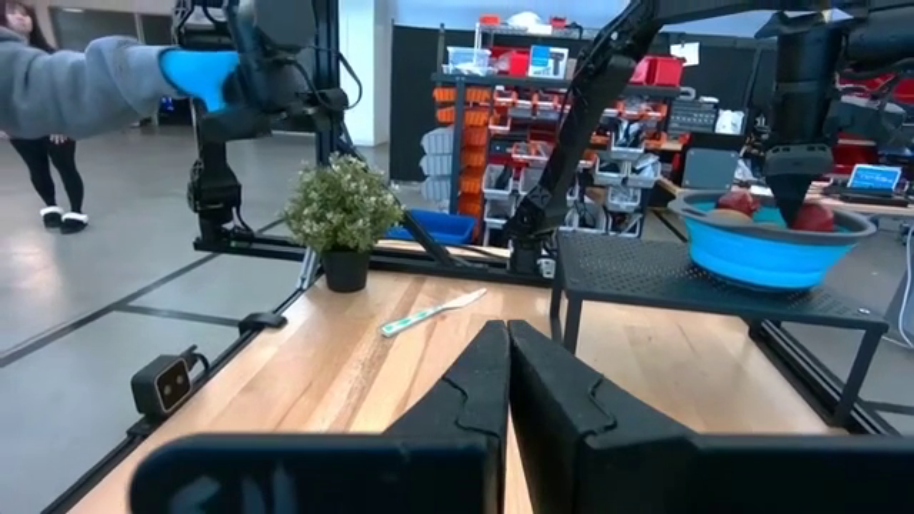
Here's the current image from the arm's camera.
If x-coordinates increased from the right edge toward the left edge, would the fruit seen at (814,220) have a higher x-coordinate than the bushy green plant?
no
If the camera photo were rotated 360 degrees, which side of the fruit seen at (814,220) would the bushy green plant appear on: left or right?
left
